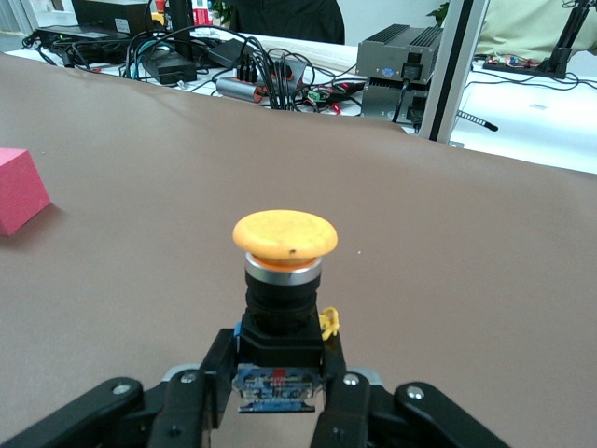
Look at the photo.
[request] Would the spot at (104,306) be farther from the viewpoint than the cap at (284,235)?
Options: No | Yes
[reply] Yes
